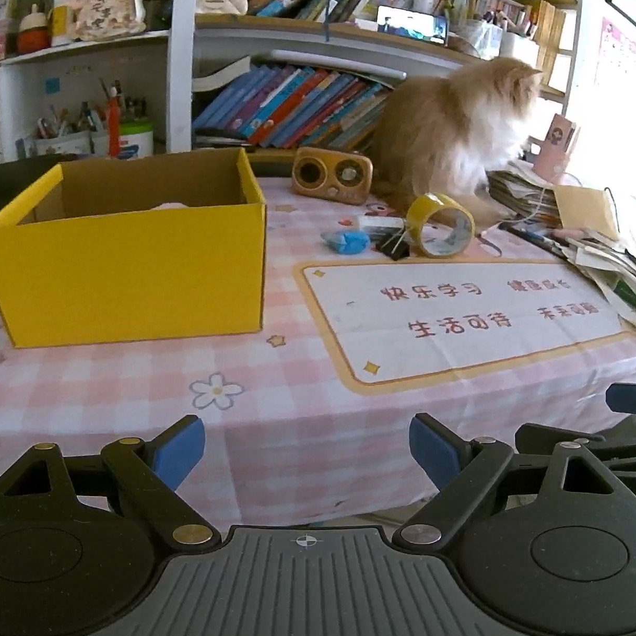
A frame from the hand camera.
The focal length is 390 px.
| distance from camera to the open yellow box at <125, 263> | 26.6 cm |
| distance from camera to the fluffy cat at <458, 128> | 58.7 cm |
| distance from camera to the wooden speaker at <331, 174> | 61.0 cm |
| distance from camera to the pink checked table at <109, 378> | 27.5 cm |
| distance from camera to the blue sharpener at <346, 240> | 46.9 cm |
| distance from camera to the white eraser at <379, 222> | 50.7 cm |
